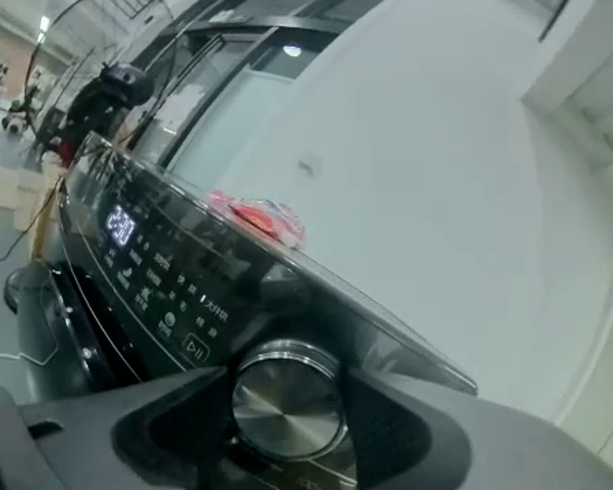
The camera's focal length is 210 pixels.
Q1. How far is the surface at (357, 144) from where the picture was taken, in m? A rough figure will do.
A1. 0.92 meters

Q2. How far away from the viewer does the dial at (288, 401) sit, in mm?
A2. 77 millimeters

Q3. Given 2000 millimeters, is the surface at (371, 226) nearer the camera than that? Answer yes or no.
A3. yes

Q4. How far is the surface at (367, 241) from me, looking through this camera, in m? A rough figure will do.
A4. 0.84 meters

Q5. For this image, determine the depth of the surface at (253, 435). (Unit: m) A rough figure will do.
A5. 0.07 meters

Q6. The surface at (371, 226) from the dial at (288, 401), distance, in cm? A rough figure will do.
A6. 83 centimeters

